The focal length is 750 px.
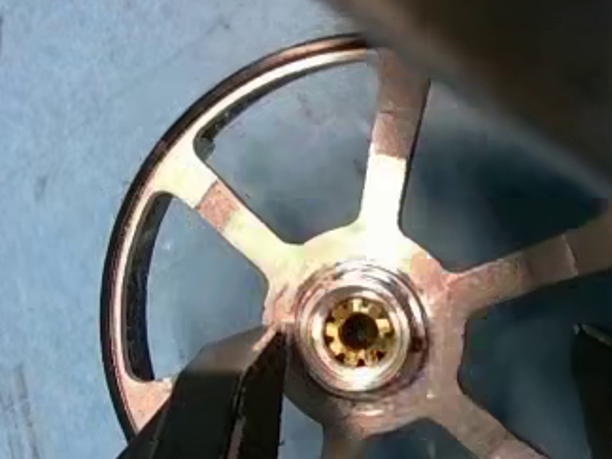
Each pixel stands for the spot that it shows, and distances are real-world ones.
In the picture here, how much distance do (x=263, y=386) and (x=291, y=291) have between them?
1.08 inches

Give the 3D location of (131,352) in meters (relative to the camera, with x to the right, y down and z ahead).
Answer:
(-0.032, 0.023, 0.138)

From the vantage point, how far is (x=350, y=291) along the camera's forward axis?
0.11m

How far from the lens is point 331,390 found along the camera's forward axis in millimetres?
110

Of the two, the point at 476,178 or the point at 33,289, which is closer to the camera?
the point at 476,178

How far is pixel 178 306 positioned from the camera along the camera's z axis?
142 millimetres

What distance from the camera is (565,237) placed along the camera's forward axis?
101 millimetres

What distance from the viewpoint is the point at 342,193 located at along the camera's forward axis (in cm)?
12.5

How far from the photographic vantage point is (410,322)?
0.351 feet

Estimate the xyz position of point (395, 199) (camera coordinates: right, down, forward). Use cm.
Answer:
(1.4, -0.4, 11.2)

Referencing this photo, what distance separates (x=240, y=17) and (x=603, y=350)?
93 millimetres

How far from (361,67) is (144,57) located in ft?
0.16

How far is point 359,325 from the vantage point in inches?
4.29

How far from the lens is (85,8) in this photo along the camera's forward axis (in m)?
0.17

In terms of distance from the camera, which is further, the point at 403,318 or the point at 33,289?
the point at 33,289

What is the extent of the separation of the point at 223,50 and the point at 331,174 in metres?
0.04

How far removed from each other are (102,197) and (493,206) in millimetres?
84

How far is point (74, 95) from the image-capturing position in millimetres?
164

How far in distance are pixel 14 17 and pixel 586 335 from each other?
0.462 feet

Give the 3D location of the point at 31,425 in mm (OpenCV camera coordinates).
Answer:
(-58, 42, 159)
